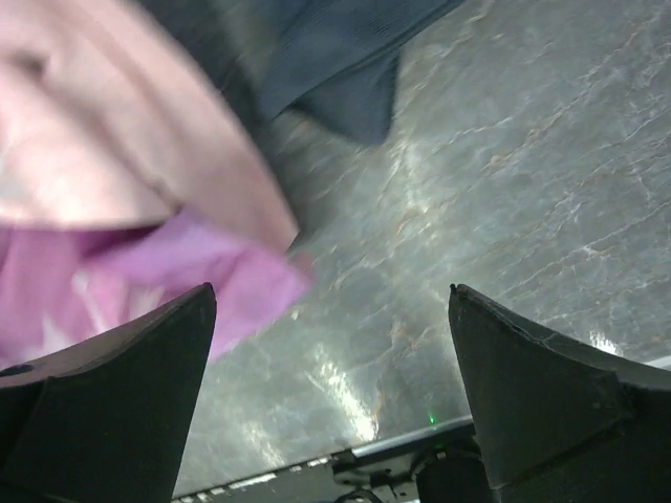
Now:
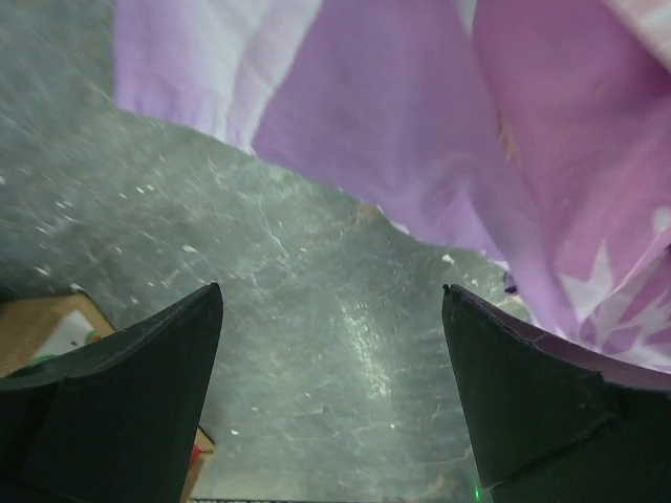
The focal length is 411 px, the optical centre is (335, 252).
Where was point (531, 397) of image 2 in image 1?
on the gripper
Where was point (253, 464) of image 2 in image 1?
hidden
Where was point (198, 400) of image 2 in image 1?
on the gripper
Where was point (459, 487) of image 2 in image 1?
[403, 401]
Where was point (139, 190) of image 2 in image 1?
out of view
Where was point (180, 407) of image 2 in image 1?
on the gripper
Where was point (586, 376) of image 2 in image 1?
on the gripper
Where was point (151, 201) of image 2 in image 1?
out of view
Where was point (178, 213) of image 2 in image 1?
out of view
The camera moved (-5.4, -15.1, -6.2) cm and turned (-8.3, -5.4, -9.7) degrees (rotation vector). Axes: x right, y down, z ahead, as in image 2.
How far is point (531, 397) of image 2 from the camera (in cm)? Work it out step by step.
Same point in image 1: it moves with the camera, so can't triangulate
Depth by eye ≈ 8.3 cm
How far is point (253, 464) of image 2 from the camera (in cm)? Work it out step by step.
Same point in image 1: hidden, so can't triangulate
Depth by eye ≈ 43.7 cm
